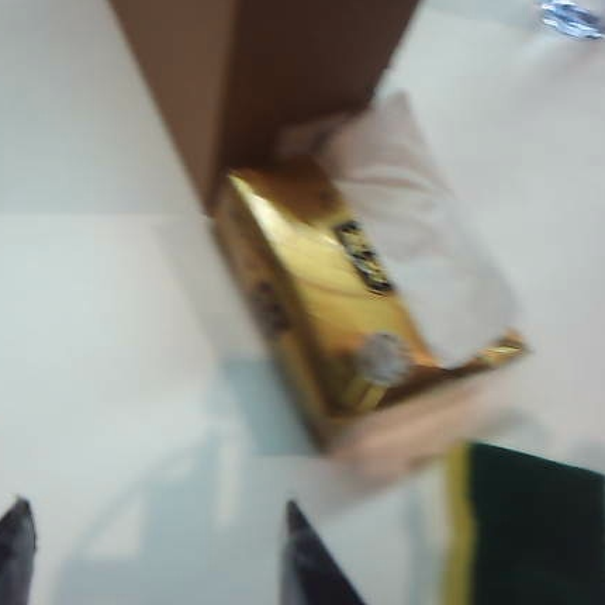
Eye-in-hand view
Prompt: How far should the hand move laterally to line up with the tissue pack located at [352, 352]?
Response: I need to move sideways to line up with the tissue pack located at [352, 352], and the move is 6.6 centimetres to the right.

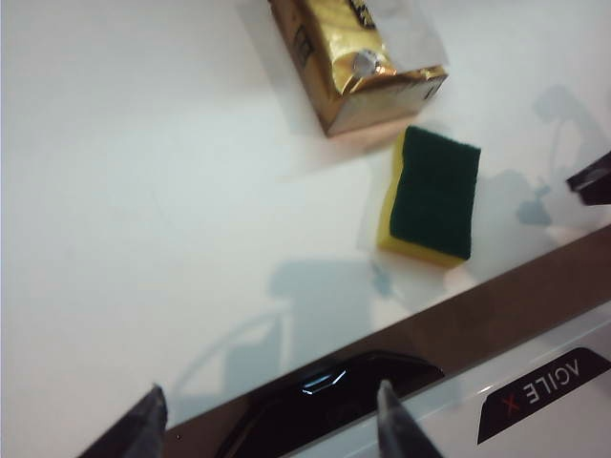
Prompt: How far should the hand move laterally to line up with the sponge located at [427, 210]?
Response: I need to move sideways to line up with the sponge located at [427, 210], and the move is 9.8 centimetres to the right.

